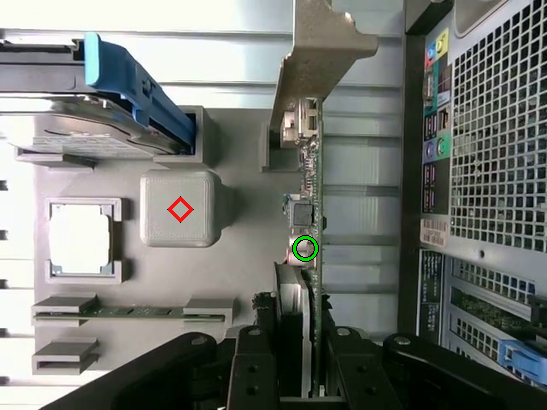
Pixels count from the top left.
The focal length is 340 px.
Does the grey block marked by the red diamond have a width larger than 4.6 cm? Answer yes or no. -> No.
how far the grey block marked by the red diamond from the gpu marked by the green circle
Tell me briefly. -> Roughly 6 cm in a straight line.
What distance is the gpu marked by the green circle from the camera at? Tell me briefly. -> The gpu marked by the green circle sits about 15 cm away.
